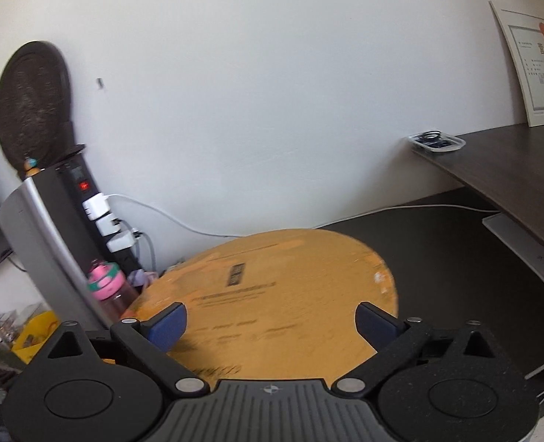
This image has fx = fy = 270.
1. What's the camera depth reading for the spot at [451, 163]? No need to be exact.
About 38 cm from the camera.
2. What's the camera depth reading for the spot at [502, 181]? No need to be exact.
About 28 cm from the camera.
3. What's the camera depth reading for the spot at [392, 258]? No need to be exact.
About 44 cm from the camera.
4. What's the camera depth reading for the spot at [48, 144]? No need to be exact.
About 49 cm from the camera.
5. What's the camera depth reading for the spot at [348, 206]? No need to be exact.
About 60 cm from the camera.
